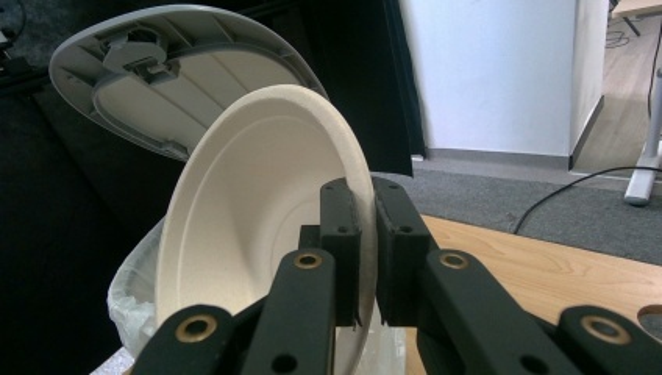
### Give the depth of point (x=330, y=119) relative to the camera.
Around 12.2 centimeters

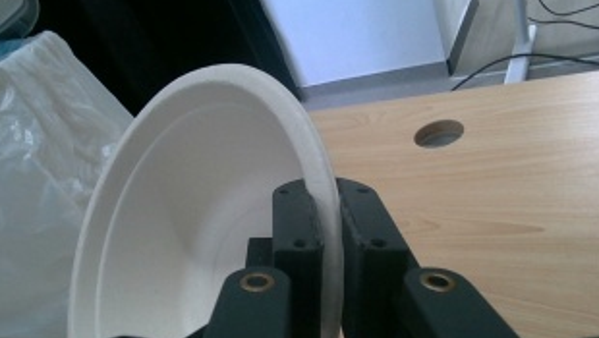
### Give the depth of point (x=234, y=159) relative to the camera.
Around 18.6 centimeters

